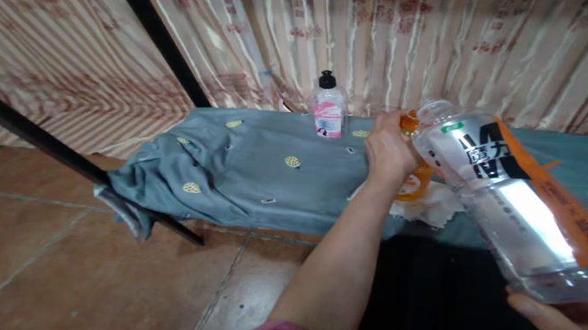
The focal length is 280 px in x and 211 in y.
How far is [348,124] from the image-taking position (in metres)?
0.592

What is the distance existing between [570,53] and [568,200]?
2.741ft

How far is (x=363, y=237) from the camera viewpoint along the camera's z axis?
11.13 inches

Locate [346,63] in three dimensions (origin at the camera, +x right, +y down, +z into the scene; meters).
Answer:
(0.182, -0.466, 0.881)

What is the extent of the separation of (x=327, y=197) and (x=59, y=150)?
0.428 meters

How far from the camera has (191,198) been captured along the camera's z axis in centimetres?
53.5

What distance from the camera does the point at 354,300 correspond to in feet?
0.844

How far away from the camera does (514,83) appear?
0.754 meters

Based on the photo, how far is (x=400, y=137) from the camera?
0.315 meters

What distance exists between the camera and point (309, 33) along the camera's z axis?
82.5 centimetres

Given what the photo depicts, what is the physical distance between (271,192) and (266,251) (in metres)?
0.468

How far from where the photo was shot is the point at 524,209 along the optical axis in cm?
17.3

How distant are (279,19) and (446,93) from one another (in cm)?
62.1

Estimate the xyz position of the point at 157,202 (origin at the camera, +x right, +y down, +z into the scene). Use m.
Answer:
(-0.238, 0.083, 0.554)

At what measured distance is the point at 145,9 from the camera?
20.34 inches

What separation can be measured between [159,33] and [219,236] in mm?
769

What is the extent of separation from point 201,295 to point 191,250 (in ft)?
0.573

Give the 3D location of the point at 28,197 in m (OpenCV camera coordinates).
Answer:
(-1.019, 0.154, 1.287)
